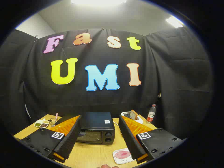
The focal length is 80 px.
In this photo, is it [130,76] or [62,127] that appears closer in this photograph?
[62,127]

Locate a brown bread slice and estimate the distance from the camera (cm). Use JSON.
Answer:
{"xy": [133, 114], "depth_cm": 47.4}

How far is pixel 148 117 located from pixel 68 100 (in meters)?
0.827

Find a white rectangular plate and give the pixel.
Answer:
(117,160)

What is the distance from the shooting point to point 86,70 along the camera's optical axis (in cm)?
71.8

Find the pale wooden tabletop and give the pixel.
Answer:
(91,156)

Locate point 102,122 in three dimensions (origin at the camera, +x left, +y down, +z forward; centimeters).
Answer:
(4.9, 25.0, 37.5)

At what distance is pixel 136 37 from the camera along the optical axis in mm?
892

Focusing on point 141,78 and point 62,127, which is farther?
point 141,78

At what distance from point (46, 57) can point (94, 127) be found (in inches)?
38.46

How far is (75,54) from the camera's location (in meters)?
0.686

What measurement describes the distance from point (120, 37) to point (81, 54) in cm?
61.6

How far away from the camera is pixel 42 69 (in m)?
0.564

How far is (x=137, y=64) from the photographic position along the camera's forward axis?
859 millimetres

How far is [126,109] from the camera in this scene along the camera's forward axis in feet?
2.686

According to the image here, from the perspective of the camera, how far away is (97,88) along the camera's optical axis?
0.739 metres

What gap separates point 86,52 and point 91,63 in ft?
0.534

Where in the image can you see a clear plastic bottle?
(151, 114)

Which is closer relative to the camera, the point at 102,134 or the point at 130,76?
the point at 102,134

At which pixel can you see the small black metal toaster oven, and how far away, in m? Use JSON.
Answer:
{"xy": [97, 127], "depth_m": 0.309}

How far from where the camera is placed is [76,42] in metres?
0.690

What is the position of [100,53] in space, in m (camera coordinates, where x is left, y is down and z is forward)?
(0.119, -0.383, 0.760)
